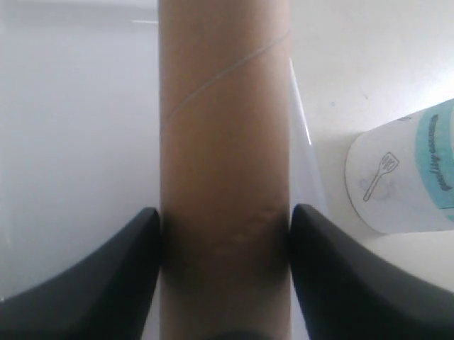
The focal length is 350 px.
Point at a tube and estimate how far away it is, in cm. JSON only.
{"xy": [223, 142], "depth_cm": 9.8}
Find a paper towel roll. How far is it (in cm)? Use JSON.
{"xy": [404, 178], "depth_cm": 21.6}
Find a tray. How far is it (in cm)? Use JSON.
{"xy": [72, 142], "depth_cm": 17.4}
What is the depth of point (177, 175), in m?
0.103
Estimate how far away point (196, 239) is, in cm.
10.1
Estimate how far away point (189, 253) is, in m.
0.103
